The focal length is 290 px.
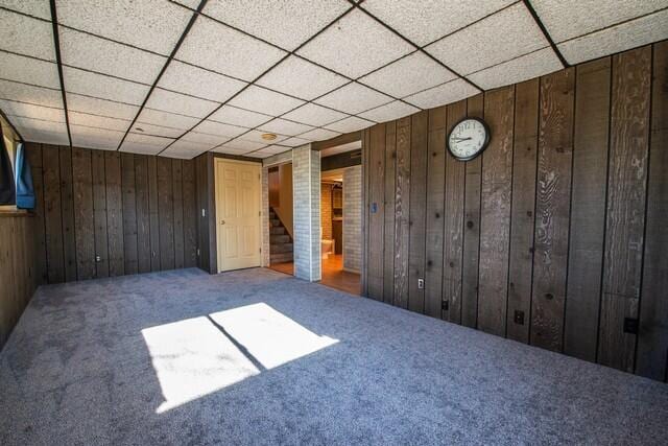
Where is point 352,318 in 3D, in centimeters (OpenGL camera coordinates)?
(20, -106, -323)

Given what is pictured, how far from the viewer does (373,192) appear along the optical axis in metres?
3.90

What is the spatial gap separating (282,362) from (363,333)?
2.88 feet

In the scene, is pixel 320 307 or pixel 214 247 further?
pixel 214 247

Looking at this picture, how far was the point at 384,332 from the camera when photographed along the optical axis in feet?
9.32

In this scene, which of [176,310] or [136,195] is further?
[136,195]

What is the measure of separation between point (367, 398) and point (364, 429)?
0.26 meters

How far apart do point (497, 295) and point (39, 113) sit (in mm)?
5256

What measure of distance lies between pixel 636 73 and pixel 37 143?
7.38 meters

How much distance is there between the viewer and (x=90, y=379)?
206cm

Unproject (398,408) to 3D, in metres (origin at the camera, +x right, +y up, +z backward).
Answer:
(0.39, -1.12, -1.75)

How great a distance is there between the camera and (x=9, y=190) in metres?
2.81

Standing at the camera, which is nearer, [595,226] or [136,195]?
[595,226]

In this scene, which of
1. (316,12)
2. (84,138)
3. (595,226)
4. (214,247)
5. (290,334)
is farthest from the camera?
(214,247)

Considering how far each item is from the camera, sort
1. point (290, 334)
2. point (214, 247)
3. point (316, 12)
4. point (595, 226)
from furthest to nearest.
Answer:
point (214, 247)
point (290, 334)
point (595, 226)
point (316, 12)

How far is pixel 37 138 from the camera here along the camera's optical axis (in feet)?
14.4

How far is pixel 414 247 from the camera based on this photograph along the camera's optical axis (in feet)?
11.3

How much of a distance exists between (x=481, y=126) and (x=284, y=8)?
6.85ft

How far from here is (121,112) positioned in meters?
3.23

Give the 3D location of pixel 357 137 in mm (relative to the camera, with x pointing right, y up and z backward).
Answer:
(333, 1213, -4109)

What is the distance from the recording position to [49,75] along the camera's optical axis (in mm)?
2354

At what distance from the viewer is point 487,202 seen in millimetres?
2814

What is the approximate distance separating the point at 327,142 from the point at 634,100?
3393mm
